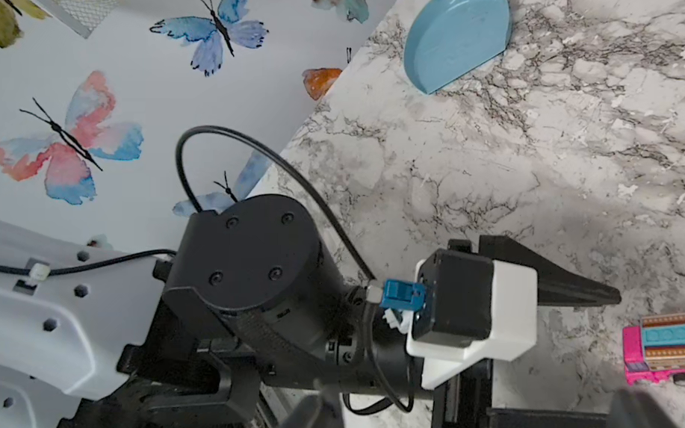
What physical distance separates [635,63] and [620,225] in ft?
0.486

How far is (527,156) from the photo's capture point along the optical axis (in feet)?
1.389

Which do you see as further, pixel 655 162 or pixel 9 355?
pixel 655 162

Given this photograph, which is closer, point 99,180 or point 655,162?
point 655,162

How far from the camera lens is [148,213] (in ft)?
2.497

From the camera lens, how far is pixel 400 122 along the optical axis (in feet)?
1.873

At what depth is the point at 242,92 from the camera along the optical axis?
75.4cm

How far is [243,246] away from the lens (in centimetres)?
24.6

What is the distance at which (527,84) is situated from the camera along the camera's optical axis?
0.461 metres

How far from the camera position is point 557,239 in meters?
0.368

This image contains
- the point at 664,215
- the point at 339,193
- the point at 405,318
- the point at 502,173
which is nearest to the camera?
the point at 405,318

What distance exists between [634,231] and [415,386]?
0.190 meters

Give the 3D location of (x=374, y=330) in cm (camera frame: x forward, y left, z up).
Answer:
(27.2, -2.0, -5.5)

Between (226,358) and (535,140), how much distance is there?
0.968 feet

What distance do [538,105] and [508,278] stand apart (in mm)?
291

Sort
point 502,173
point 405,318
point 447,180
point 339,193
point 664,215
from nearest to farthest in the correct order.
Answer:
point 405,318 < point 664,215 < point 502,173 < point 447,180 < point 339,193

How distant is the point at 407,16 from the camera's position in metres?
0.675

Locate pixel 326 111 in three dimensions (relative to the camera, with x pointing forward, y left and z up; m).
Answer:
(0.696, 0.016, 0.132)

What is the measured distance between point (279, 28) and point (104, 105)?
23.7 cm

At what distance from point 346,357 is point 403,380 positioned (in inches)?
1.31

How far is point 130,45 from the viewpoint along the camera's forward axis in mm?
680

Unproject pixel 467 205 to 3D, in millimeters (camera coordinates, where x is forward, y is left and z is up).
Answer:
(447, -116, 7)

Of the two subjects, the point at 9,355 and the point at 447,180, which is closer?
the point at 9,355
